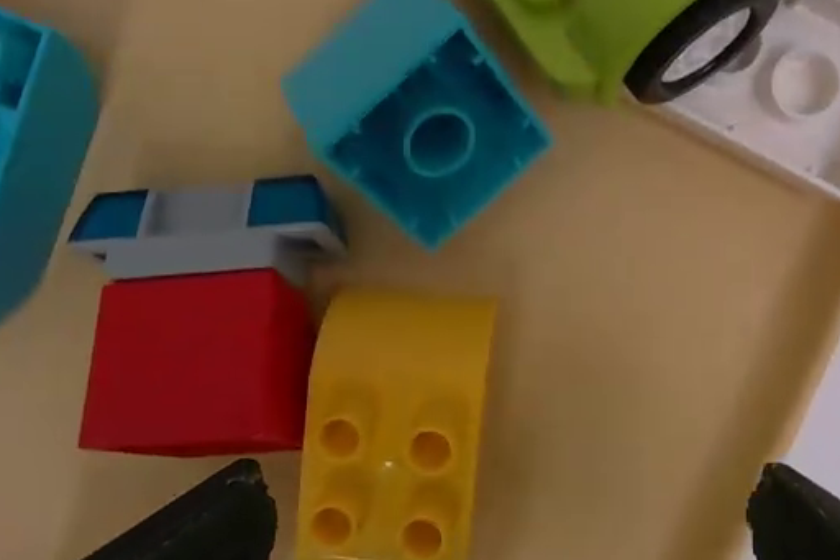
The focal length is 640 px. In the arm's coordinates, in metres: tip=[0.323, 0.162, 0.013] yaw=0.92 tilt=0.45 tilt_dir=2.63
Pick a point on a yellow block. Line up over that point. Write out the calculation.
Yellow block: pixel (396, 475)
Going straight down, the gripper lands at: (521, 428)
Offset right in the image ~ -0.021 m
Offset up in the image ~ -0.004 m
Image right, in the arm's axes = (cos(yaw), sin(yaw)) = (cos(0.92), sin(0.92)) = (0.606, 0.796)
Image up, in the arm's axes = (-sin(yaw), cos(yaw)) = (-0.796, 0.606)
Move = offset right * image right + offset up * image up = -0.021 * (0.606, 0.796) + (-0.004) * (-0.796, 0.606) = (-0.010, -0.019) m
Goal = tip + move = (0.323, 0.162) + (-0.010, -0.019) = (0.313, 0.143) m
Distance to move = sqrt((-0.010)**2 + (-0.019)**2) = 0.021 m
Already lined up (within 0.02 m)? 0.021 >= 0.02, so no
